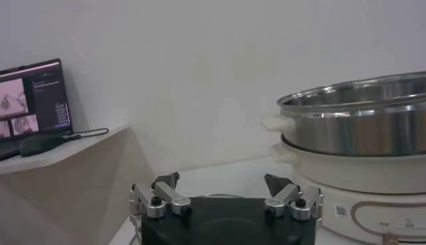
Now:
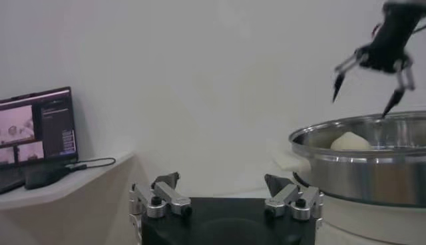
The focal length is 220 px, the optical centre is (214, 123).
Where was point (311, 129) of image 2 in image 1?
[300, 95]
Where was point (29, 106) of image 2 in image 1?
[20, 80]
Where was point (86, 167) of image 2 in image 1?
[80, 137]
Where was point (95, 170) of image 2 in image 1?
[89, 139]
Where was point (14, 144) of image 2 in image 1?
[8, 118]
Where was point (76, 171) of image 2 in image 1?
[70, 141]
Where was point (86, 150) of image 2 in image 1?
[80, 122]
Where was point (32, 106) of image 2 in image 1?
[22, 79]
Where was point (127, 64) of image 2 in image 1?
[117, 34]
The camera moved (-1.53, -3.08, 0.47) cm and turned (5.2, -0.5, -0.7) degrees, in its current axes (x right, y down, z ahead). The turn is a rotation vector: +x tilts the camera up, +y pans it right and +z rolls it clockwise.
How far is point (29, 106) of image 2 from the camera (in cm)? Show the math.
Same point in image 1: (20, 80)
Lens distortion: small
Corrected for the turn = (20, 80) rotated by (-5.2, 0.5, 0.7) degrees = (26, 98)
Shift in y = 98 - 106 = -8 px, too small to triangulate
Estimated depth ≈ 72.8 cm
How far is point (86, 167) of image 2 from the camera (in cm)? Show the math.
Same point in image 1: (80, 137)
Lens distortion: small
Corrected for the turn = (80, 137) rotated by (-5.2, 0.5, 0.7) degrees = (81, 155)
Shift in y = 155 - 167 = -12 px
Pixels from centre = 155 - 123 = 32 px
Depth = (focal length × move down - pixels from centre × move ahead) / shift = (220 × (-3.08) - 32 × 0.47) / (-12) = (-677.6 - 15.04) / (-12) = -692.64 / (-12) = 57.7 cm
